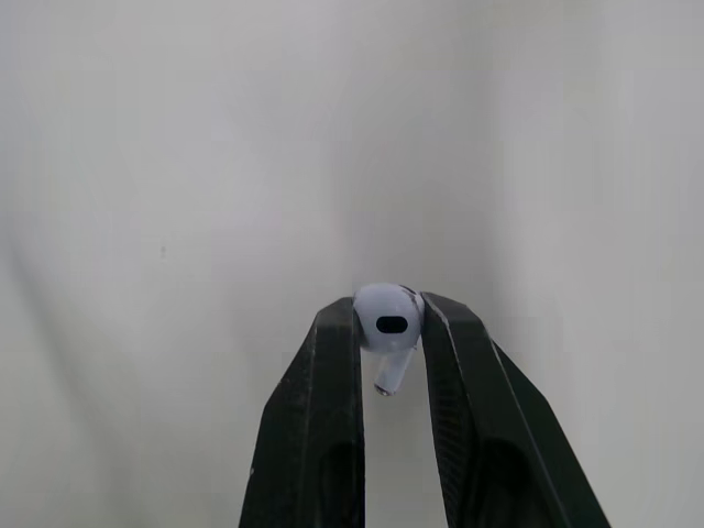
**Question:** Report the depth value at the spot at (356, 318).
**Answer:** 4 inches

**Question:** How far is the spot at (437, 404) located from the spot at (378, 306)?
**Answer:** 1 inch

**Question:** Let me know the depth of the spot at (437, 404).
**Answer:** 3 inches

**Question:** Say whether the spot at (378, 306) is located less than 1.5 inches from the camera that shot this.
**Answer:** no

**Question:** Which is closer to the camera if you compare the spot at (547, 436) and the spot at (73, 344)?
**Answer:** the spot at (547, 436)

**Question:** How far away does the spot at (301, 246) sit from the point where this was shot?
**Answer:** 5 inches

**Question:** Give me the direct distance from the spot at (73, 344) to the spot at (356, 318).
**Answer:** 4 inches

